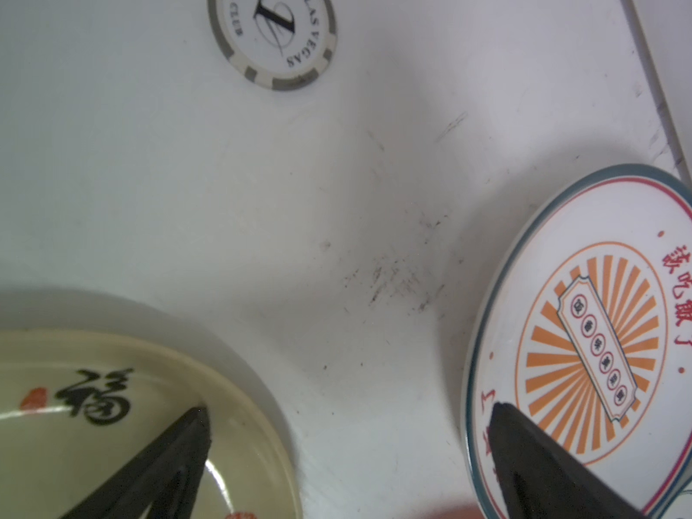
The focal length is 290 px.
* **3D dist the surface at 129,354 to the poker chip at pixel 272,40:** 10.4 cm
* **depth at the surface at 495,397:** 12.9 cm
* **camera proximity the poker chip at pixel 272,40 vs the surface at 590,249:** the poker chip at pixel 272,40
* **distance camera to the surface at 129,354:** 9.0 cm
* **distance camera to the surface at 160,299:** 9.4 cm
